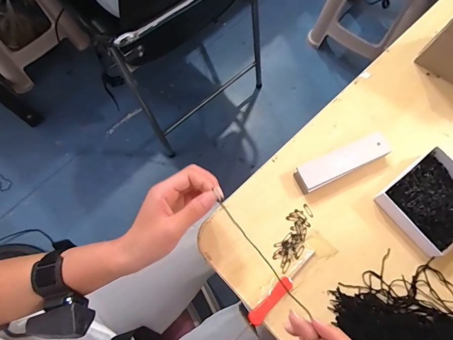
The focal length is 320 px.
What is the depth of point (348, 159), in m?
0.41
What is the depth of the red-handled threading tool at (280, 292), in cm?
38.0
